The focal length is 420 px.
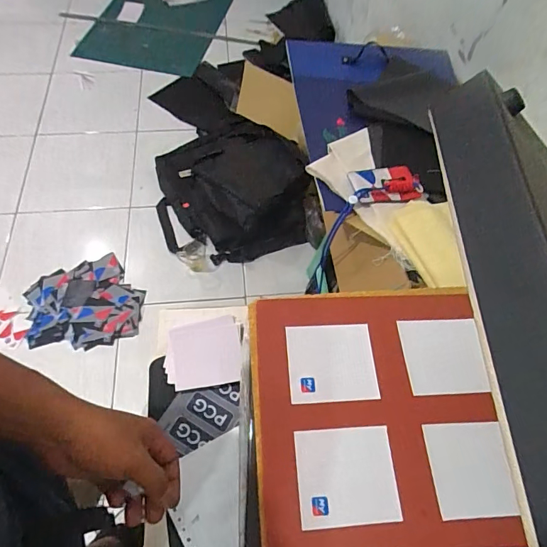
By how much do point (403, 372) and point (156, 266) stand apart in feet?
3.557

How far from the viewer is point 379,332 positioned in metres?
0.502

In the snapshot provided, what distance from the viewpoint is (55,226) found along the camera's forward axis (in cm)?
147.2

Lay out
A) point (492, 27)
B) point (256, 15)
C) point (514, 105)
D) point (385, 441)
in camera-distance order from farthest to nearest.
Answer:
1. point (256, 15)
2. point (492, 27)
3. point (385, 441)
4. point (514, 105)

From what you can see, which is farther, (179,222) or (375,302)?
(179,222)

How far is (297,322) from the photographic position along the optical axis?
1.636 feet

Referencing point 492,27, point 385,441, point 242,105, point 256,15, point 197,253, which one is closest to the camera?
point 385,441

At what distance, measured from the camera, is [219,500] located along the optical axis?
0.535 metres

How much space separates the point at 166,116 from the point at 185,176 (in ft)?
1.432

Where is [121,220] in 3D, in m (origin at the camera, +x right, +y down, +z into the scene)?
(-0.537, -0.188, 1.472)

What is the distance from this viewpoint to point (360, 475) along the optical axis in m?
0.427

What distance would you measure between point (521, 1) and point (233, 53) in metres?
1.467

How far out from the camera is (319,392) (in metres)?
0.464

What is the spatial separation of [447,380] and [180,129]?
152.5 centimetres

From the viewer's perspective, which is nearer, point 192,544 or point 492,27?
point 192,544

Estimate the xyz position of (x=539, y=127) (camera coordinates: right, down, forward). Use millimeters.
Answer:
(488, -268, 762)

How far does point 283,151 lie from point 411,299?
1111mm

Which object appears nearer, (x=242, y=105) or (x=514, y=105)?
(x=514, y=105)

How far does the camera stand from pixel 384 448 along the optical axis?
1.443ft

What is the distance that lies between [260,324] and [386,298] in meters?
0.163

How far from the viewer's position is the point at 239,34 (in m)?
2.004

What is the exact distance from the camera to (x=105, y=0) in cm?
196.4

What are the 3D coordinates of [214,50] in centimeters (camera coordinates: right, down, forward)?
(-28.7, -107.6, 200.7)
